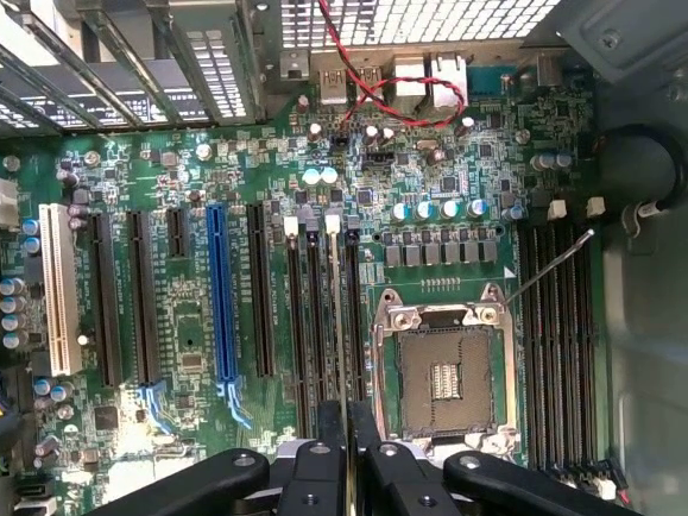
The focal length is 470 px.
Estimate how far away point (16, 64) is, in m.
0.169
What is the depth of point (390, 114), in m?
0.246
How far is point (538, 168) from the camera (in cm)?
25.0
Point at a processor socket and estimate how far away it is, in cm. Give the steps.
Location: (446, 376)
Edge pixels: (372, 364), (513, 358)
Span in the image = √((513 - 372)² + (364 - 358)²) = 141 px
Actual span ≈ 7.8 cm
Distance = focal length · actual span / span in the image = 470 · 7.8 / 141 = 26.0 cm
